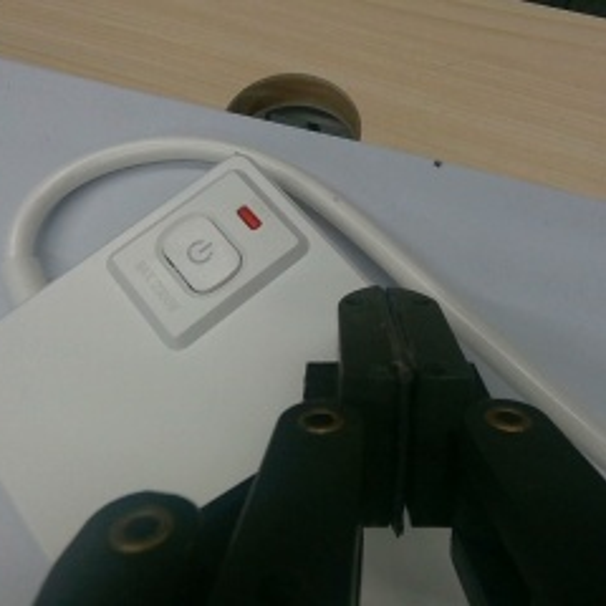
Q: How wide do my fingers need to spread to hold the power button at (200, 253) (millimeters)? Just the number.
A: 12
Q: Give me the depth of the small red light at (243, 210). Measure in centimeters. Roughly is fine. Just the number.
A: 13
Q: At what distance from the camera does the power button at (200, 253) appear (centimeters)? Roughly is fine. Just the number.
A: 12
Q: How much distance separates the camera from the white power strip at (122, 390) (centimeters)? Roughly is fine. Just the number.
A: 11
